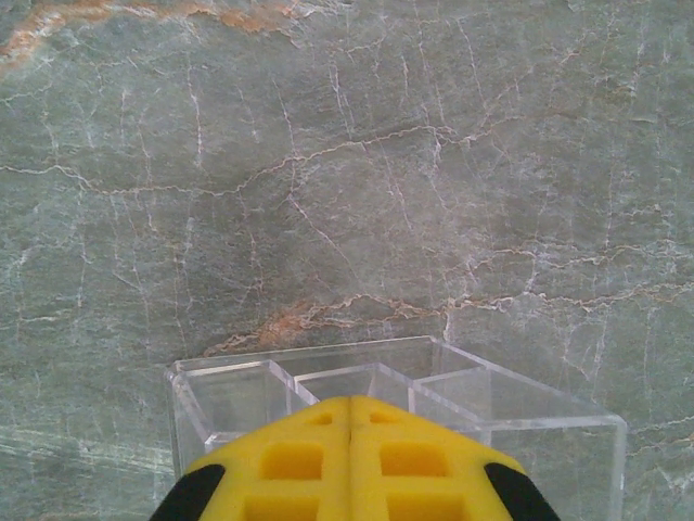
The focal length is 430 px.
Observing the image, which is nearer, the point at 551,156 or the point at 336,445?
the point at 336,445

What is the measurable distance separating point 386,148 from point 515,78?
55mm

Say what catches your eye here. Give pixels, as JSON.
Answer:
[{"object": "clear slotted stand", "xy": [434, 380]}]

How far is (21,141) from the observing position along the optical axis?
0.401 feet

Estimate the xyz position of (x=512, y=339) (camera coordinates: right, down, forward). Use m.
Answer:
(0.063, 0.032, 0.166)

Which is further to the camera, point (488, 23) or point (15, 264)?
point (488, 23)

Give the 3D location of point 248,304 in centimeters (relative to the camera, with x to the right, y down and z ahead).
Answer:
(-3.4, 1.6, 14.3)

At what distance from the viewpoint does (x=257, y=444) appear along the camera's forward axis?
2.77 inches

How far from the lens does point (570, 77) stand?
156mm

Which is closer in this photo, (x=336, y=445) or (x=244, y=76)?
(x=336, y=445)

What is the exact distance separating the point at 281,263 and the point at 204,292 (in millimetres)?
27

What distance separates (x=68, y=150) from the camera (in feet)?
0.41

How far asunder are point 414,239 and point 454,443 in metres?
0.09

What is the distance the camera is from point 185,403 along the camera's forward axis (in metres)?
0.14

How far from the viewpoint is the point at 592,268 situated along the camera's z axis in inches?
6.67

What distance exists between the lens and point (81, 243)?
5.09 inches

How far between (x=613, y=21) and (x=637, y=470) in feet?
0.62

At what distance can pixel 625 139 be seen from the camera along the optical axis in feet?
0.54
